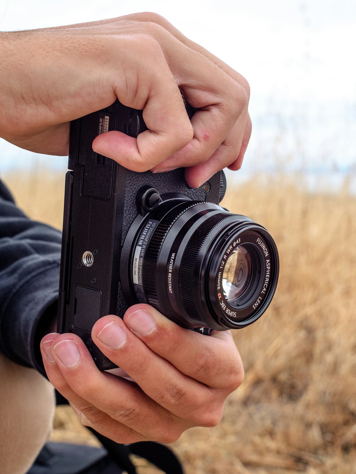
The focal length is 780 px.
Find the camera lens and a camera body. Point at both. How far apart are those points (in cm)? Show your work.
Camera lens: pixel (203, 265), depth ≈ 32.0 cm
Camera body: pixel (107, 222), depth ≈ 33.1 cm
Gap in the image plane ≈ 4.4 cm
Depth gap = 33.1 − 32.0 = 1.1 cm
Total distance = √(gap in the image plane² + depth gap²) = √(4.4² + 1.1²) = 4.5 cm
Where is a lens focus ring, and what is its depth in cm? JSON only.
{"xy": [193, 263], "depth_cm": 32.3}
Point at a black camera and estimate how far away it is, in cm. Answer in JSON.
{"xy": [155, 243], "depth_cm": 33.5}
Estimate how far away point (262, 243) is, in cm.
33.7
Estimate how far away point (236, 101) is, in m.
0.33
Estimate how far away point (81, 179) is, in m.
0.34
